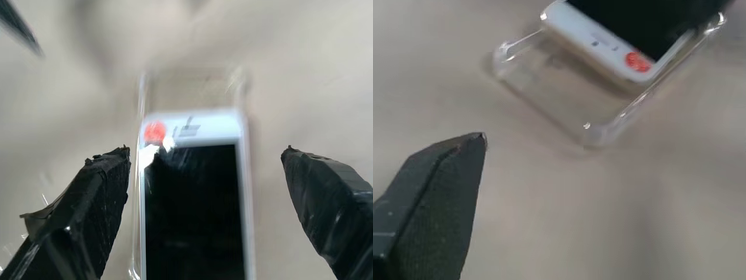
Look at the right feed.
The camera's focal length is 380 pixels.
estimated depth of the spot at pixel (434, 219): 7cm
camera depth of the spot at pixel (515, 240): 11cm
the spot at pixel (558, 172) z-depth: 13cm
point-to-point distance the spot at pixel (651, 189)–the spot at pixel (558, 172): 3cm
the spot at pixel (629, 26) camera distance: 17cm
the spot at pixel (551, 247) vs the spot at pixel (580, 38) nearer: the spot at pixel (551, 247)
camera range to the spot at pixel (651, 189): 13cm
